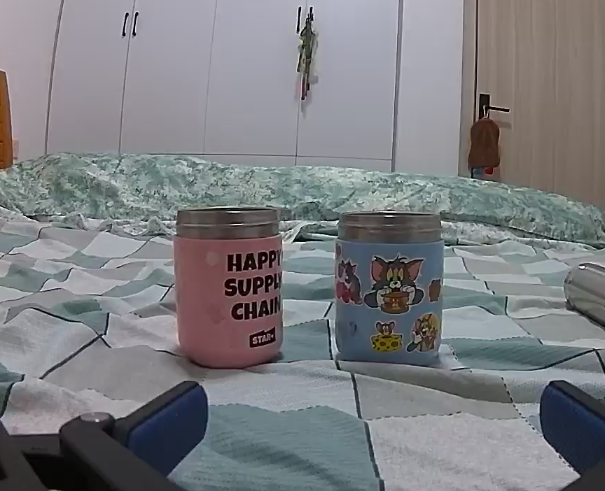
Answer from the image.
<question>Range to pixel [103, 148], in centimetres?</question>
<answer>240.8 cm</answer>
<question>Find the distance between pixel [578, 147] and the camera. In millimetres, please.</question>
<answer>2258 mm</answer>
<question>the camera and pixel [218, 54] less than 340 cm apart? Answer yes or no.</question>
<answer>yes</answer>
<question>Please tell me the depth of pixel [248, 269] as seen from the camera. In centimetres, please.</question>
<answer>36.8 cm</answer>
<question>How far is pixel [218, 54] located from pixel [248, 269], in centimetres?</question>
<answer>218.0 cm</answer>
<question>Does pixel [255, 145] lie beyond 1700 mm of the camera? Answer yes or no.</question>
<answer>yes</answer>
